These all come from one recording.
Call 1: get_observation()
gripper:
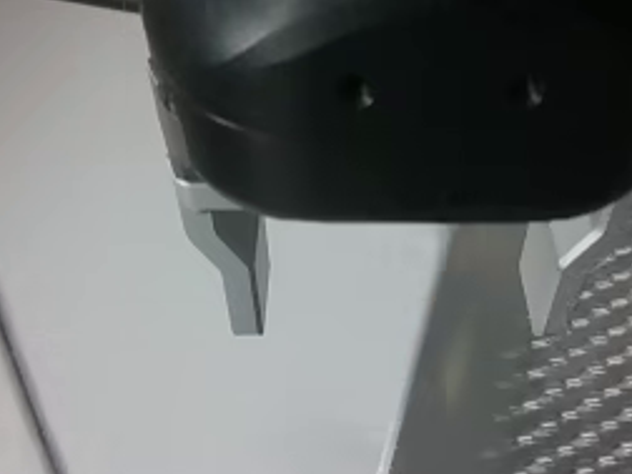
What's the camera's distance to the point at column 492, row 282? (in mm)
444 millimeters
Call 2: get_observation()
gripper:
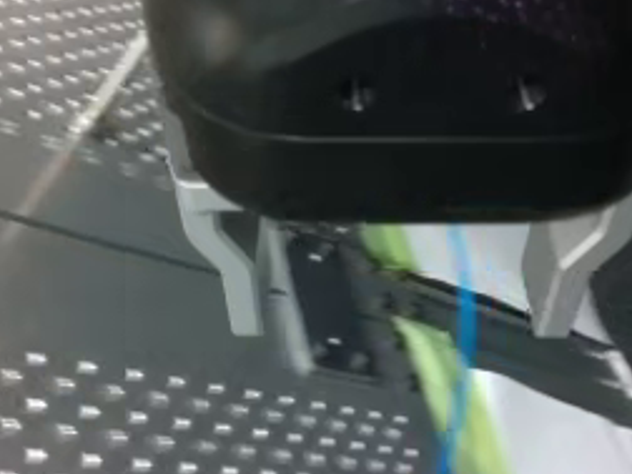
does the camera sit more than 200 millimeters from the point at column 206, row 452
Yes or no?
yes
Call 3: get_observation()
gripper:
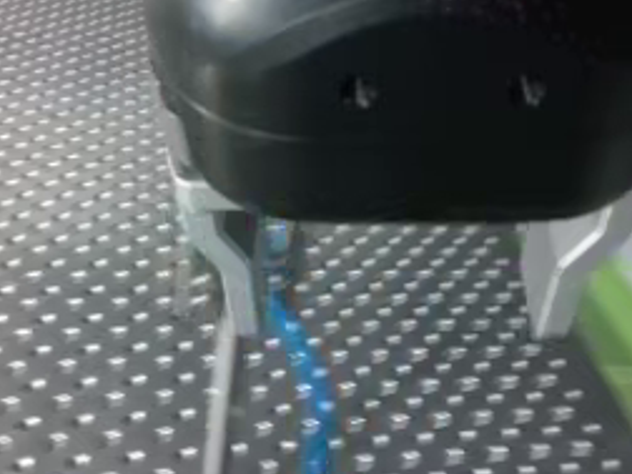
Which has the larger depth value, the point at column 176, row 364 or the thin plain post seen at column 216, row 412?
the point at column 176, row 364
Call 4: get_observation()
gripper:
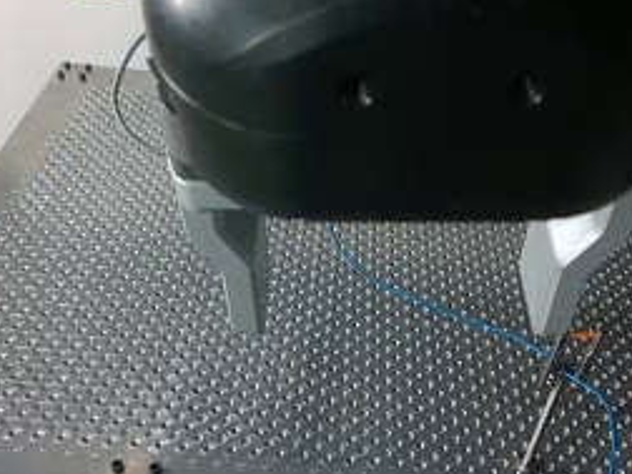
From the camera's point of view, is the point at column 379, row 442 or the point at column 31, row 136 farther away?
the point at column 31, row 136
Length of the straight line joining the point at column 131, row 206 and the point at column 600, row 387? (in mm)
542 millimeters
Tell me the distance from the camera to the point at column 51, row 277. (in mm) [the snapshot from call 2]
315 millimeters
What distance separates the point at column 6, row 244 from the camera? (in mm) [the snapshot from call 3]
389 millimeters
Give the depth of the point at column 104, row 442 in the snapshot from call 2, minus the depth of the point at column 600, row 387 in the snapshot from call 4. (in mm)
-429 millimeters
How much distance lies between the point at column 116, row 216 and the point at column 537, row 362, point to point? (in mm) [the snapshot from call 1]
268 millimeters
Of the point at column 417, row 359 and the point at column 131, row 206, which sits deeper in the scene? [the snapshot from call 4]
the point at column 131, row 206
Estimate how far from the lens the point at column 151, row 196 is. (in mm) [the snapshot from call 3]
438 millimeters
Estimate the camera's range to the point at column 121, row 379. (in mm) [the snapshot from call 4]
685 millimeters
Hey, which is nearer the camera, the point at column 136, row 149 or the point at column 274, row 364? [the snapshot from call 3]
the point at column 274, row 364
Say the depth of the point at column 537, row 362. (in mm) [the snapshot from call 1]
408 millimeters
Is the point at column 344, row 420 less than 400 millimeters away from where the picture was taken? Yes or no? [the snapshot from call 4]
no
